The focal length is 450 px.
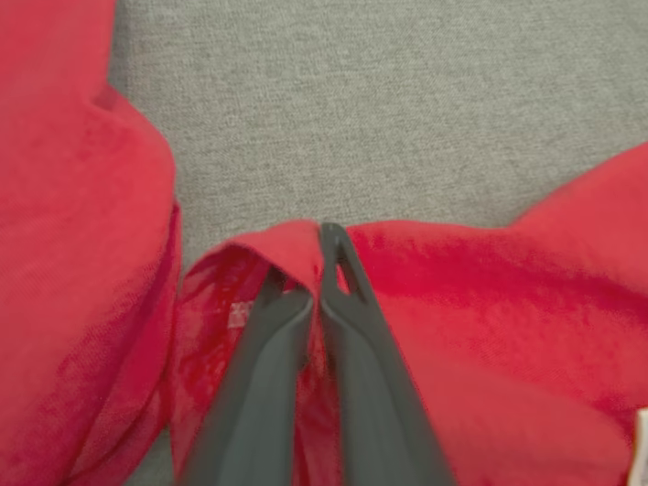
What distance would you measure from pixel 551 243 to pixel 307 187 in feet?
0.231

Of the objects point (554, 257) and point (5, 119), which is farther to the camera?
point (554, 257)

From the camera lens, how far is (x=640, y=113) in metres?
0.179

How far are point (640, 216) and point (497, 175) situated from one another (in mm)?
42

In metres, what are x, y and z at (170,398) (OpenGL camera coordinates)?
(-0.036, -0.036, -0.105)

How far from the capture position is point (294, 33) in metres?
0.162

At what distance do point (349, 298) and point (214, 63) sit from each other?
10.7cm

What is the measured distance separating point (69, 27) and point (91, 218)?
5.9 centimetres

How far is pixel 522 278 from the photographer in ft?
0.409

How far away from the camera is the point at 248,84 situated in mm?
150

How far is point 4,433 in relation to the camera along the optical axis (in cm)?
7.5

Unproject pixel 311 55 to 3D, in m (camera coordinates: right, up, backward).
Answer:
(-0.004, 0.069, -0.160)

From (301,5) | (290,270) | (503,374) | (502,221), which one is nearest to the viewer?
(290,270)

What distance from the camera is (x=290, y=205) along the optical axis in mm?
137

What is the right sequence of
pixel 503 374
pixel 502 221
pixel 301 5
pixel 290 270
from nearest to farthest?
pixel 290 270
pixel 503 374
pixel 502 221
pixel 301 5

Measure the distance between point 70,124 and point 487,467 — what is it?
122 millimetres

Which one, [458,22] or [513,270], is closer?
[513,270]

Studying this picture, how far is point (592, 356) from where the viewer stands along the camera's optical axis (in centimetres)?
12.3

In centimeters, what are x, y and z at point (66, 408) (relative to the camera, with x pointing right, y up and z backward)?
(-4.7, -3.1, -8.1)

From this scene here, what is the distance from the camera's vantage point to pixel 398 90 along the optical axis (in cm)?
16.0

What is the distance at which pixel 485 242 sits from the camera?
0.123 meters

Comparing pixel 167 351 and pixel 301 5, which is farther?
pixel 301 5

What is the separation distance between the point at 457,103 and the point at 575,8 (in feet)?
0.304
